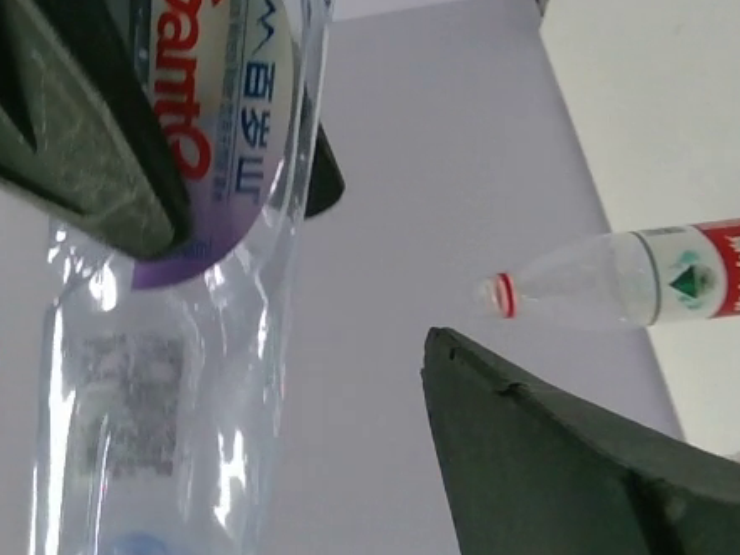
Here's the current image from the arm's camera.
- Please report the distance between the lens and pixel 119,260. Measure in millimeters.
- 130 millimeters
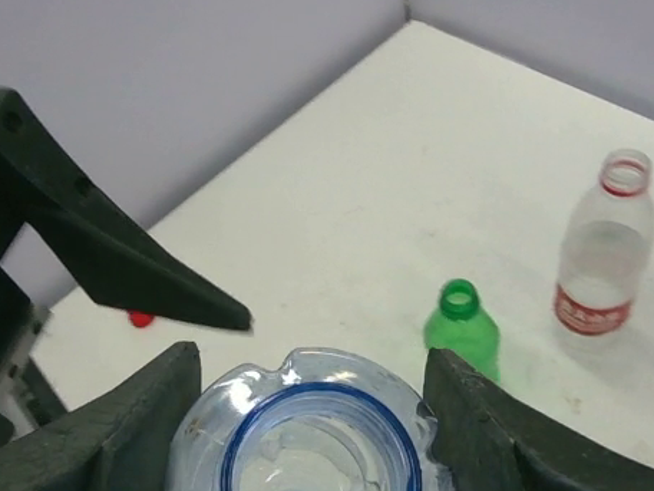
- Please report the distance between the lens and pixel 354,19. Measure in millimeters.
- 880 millimeters
